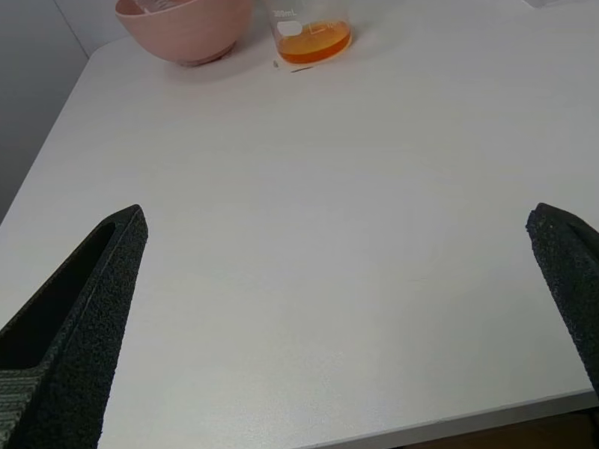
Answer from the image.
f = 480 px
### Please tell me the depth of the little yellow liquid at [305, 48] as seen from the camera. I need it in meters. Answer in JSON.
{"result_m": 0.447}

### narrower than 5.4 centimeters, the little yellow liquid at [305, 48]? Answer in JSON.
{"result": true}

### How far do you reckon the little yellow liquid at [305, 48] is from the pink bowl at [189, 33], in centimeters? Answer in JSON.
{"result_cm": 11.9}

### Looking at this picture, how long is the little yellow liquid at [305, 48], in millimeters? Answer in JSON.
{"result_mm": 70}

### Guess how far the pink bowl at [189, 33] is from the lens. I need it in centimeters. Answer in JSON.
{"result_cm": 47.2}

